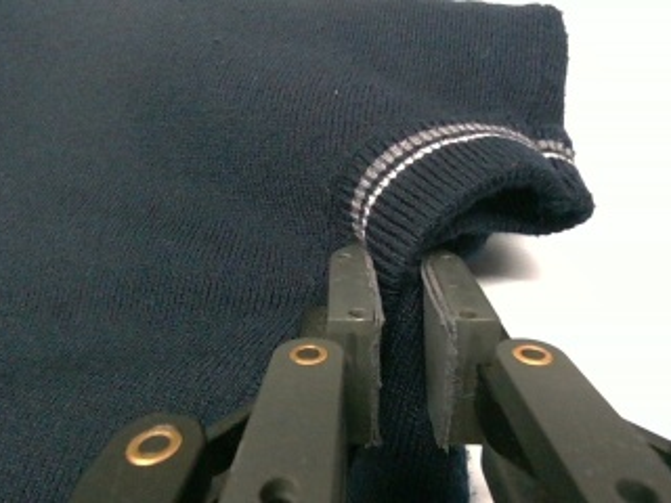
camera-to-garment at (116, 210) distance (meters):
0.16
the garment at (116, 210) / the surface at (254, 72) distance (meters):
0.07
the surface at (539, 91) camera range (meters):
0.14
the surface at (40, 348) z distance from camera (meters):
0.14
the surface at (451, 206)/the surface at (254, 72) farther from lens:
surface at (254, 72)
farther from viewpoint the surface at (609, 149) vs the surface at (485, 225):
surface at (609, 149)
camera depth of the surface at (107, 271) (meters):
0.15
